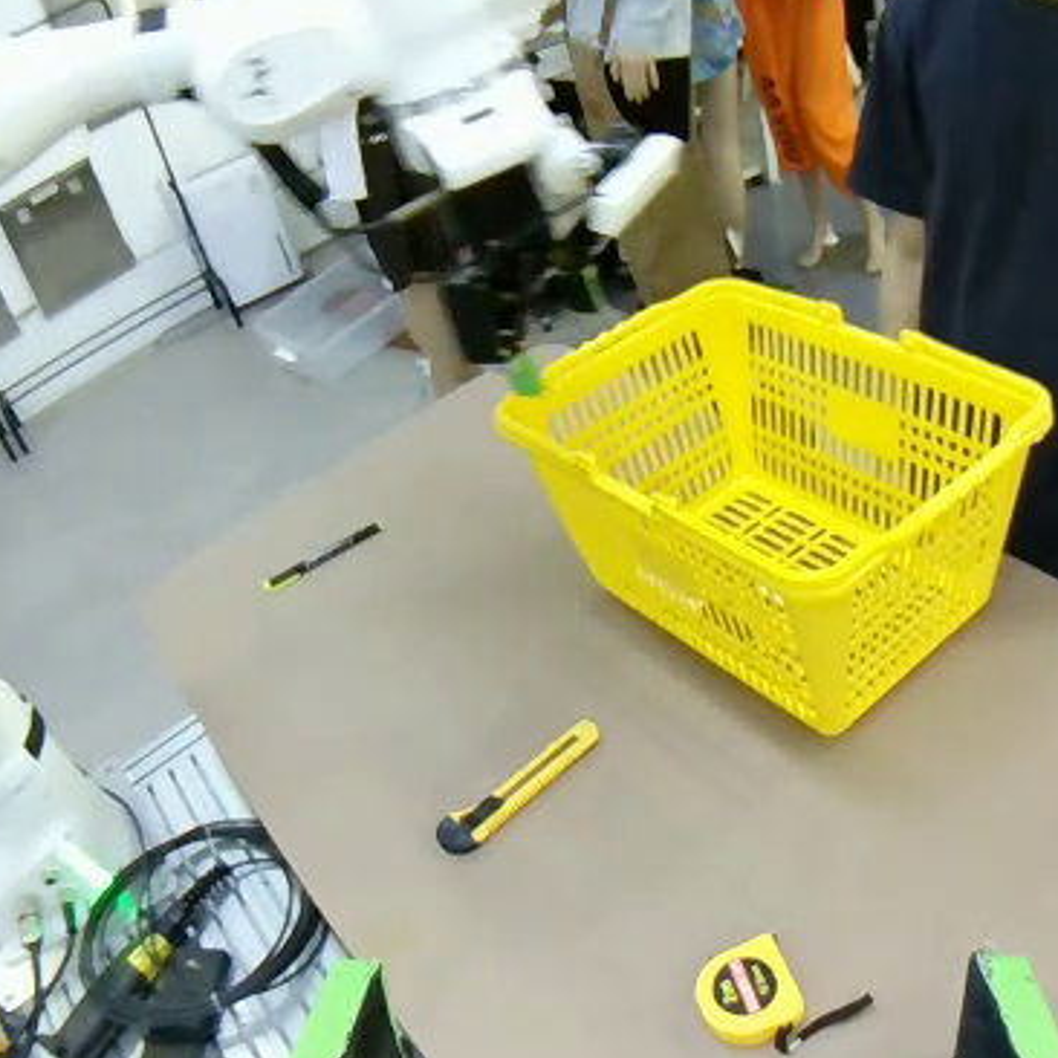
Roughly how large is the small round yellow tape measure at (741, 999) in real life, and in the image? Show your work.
Real size ≈ 5.8 cm
Edge pixels: (703, 1018), (791, 975)
Size in the image = sqrt((791 - 703)^2 + (1018 - 975)^2) = 98 px
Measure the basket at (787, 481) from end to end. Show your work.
Real size ≈ 37.1 cm
Edge pixels: (597, 338), (987, 598)
Size in the image = sqrt((987 - 597)^2 + (598 - 338)^2) = 469 px
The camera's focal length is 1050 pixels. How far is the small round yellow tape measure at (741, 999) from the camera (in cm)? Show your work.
Distance = focal length * real size / size in the image = 1050 * 5.8 / 98 = 62.1 cm
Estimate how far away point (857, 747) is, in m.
0.74
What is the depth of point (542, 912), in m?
0.69
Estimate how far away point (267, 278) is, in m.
3.94
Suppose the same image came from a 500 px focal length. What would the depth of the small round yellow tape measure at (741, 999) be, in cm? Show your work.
Distance = focal length * real size / size in the image = 500 * 5.8 / 98 = 29.6 cm
